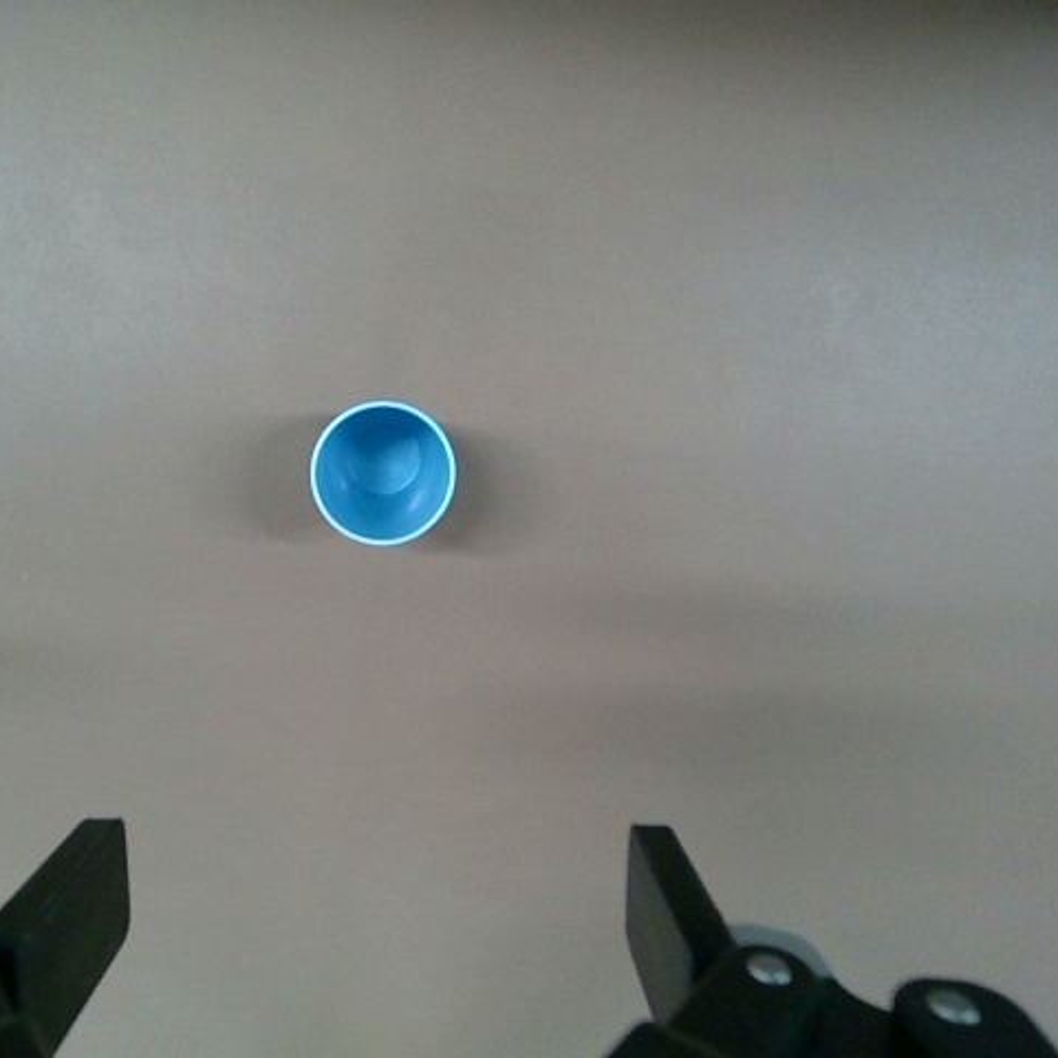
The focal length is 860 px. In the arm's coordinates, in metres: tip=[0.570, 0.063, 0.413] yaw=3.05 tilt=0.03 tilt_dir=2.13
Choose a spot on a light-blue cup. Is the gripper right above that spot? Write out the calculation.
Light-blue cup: pixel (384, 461)
Where the gripper would land: (407, 534)
Error right in the image ≈ -0.015 m
Error up in the image ≈ 0.049 m
Image right, in the arm's axes = (cos(yaw), sin(yaw)) = (cos(3.05), sin(3.05)) = (-0.996, 0.091)
Image up, in the arm's axes = (-sin(yaw), cos(yaw)) = (-0.091, -0.996)
Move = error right * image right + error up * image up = -0.015 * (-0.996, 0.091) + 0.049 * (-0.091, -0.996) = (0.010, -0.050) m
Target = tip + move = (0.570, 0.063) + (0.010, -0.050) = (0.580, 0.013) m
Length of the move = sqrt(0.010^2 + (-0.050)^2) = 0.051 m
Lined up (within 0.02 m)? 0.051 >= 0.02, so no
